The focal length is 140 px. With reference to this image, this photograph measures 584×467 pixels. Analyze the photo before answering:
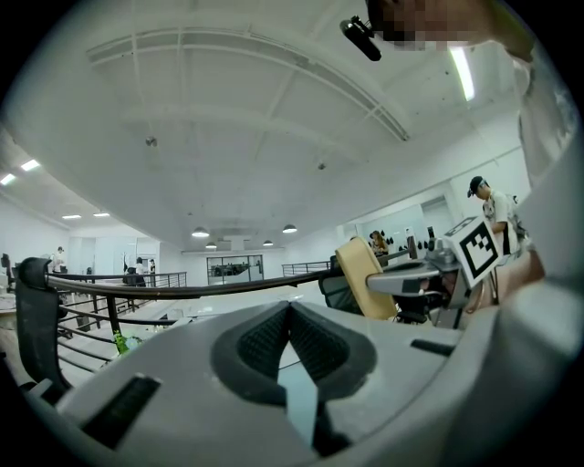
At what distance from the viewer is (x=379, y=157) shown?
115.04 inches

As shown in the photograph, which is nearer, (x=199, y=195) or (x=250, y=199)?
(x=199, y=195)

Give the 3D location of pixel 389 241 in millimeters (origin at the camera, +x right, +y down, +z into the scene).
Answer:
(3519, 298, 4314)

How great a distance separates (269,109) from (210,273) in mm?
6385

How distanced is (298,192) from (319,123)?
2428 millimetres

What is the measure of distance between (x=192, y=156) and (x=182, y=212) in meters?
2.45

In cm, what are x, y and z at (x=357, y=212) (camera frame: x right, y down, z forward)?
(191.7, -58.0, 372.7)

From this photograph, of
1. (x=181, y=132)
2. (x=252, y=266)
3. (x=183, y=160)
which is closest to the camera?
(x=181, y=132)

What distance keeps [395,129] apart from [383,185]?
1.34 meters

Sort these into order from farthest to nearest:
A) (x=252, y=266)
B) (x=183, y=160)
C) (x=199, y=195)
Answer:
(x=252, y=266) → (x=199, y=195) → (x=183, y=160)

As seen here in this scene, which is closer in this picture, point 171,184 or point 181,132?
point 181,132

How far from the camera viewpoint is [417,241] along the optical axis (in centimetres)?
349.0

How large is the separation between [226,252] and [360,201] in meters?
5.83

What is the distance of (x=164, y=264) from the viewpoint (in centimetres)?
411.9

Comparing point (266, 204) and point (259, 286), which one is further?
point (266, 204)

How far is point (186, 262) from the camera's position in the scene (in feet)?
18.23

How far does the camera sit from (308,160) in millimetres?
3212

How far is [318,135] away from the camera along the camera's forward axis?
2.52 metres

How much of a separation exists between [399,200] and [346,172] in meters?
1.76

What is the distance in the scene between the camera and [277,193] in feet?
14.51

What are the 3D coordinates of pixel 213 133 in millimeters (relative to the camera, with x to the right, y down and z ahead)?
(-1453, -1884, 2065)

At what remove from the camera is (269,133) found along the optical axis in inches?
93.05

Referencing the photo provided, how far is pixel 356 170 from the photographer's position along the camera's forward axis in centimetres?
353.3
